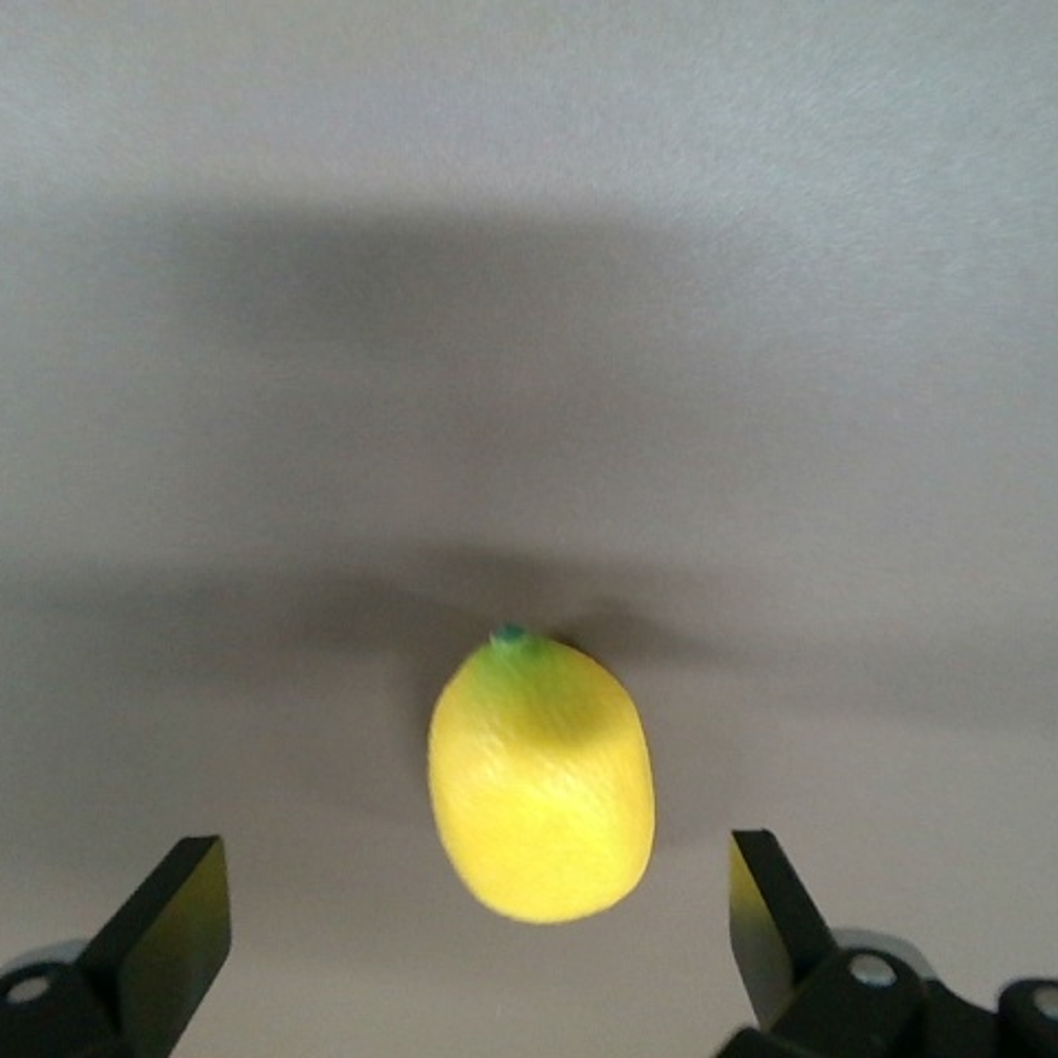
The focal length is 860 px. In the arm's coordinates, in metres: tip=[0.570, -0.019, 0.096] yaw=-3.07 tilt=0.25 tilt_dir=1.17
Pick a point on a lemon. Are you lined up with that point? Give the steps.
Lemon: at (545, 774)
Spot straight below the gripper: (514, 704)
Error right in the image ≈ 0.009 m
Error up in the image ≈ -0.016 m
Image right, in the arm's axes = (cos(yaw), sin(yaw)) = (cos(-3.07), sin(-3.07)) = (-0.997, -0.072)
Image up, in the arm's axes = (-sin(yaw), cos(yaw)) = (0.072, -0.997)
Move = error right * image right + error up * image up = 0.009 * (-0.997, -0.072) + (-0.016) * (0.072, -0.997) = (-0.010, 0.015) m
New position = tip + move = (0.570, -0.019) + (-0.010, 0.015) = (0.560, -0.004) m
Distance to move = sqrt((-0.010)^2 + 0.015^2) = 0.018 m
Lined up (within 0.02 m)? 0.018 < 0.02, so yes
